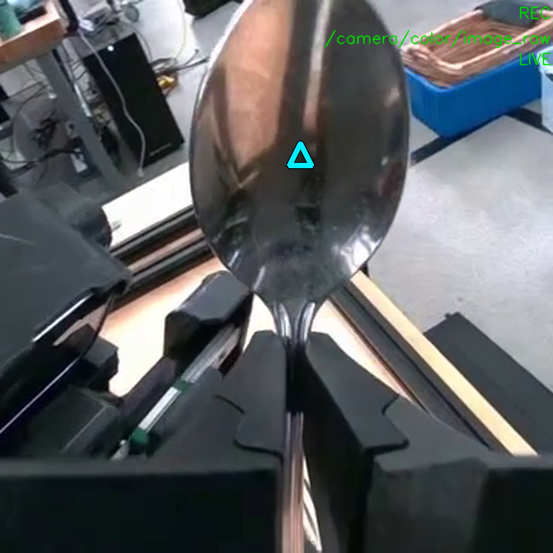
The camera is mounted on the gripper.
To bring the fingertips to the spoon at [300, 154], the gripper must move 0.1 cm to the right, 4.4 cm up and 0.1 cm back.
